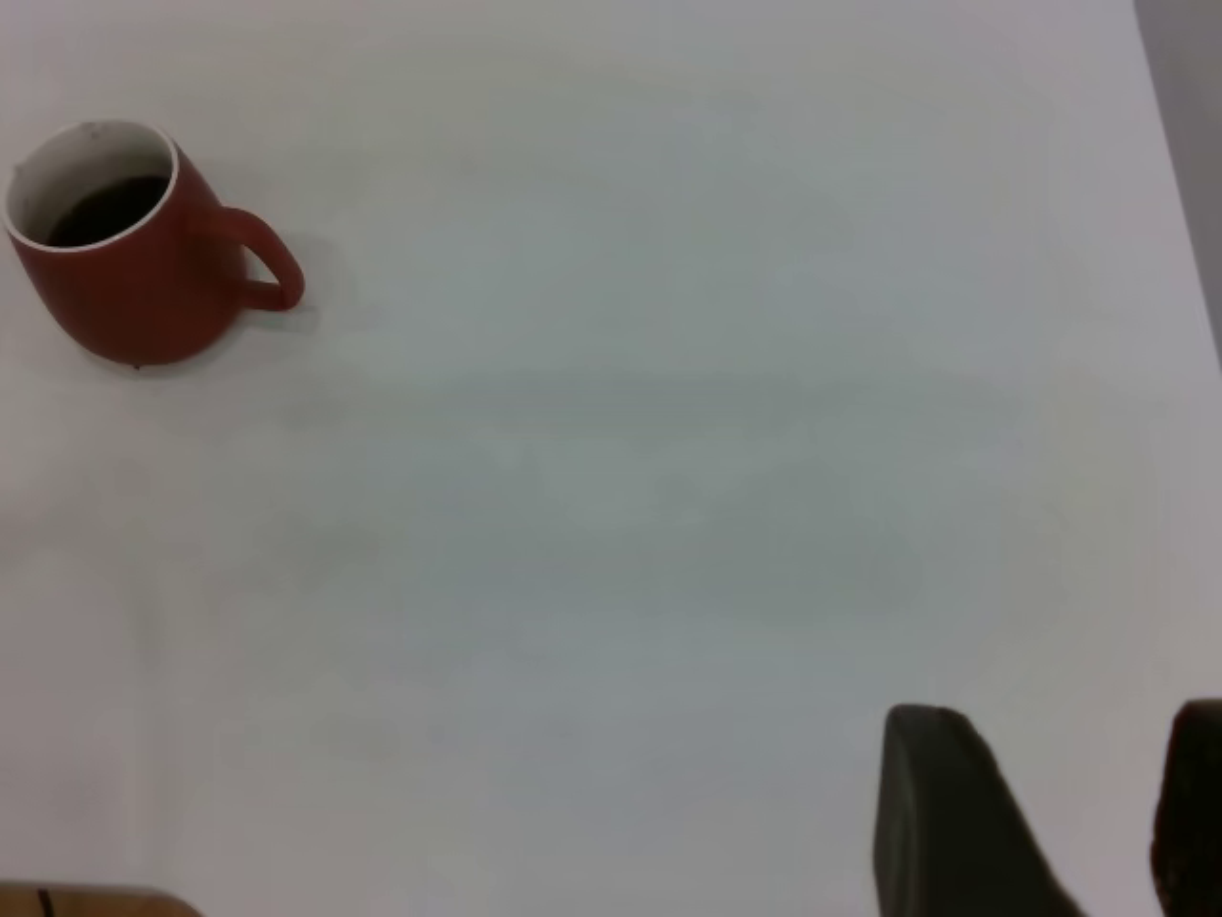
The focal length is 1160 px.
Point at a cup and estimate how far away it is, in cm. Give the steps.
Pixel: (125, 289)
Edges: (45, 307), (214, 194)
Apparent size = √((214 − 45)² + (307 − 194)²) = 203 px
Actual size ≈ 9.1 cm
Distance from the camera = focal length × actual size ÷ apparent size = 1160 × 9.1 ÷ 203 = 52.0 cm
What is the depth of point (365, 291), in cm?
58.6
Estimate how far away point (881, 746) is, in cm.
46.9
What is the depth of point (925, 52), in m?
0.66
